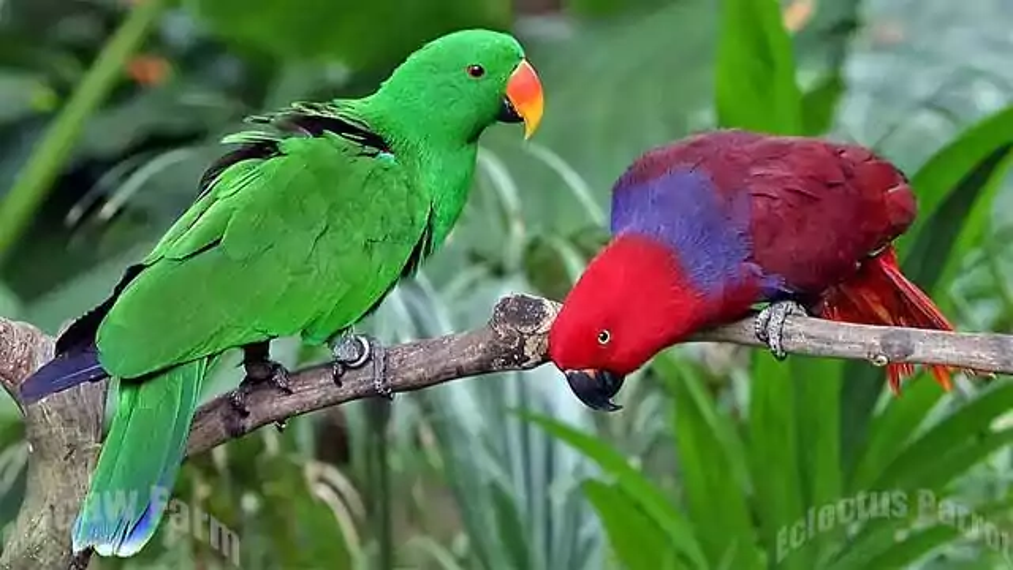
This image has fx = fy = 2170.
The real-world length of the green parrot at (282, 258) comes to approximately 0.35m.
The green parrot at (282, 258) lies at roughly 1.14m from the camera.
